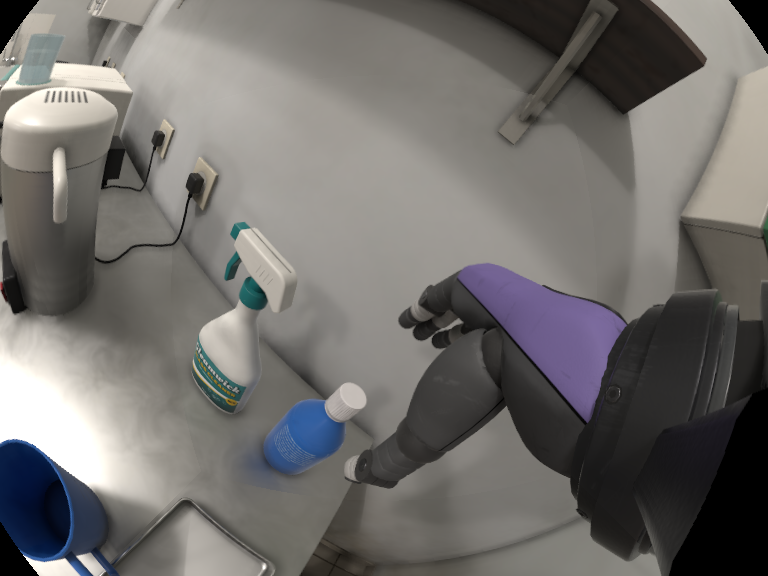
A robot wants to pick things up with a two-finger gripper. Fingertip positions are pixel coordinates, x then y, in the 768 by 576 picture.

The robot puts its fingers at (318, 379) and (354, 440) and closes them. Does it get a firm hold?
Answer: Yes

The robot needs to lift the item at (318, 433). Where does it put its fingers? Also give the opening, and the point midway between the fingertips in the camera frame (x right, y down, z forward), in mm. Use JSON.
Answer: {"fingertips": [[315, 387], [350, 437]], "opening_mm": 67, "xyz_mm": [-55, 134, 267]}

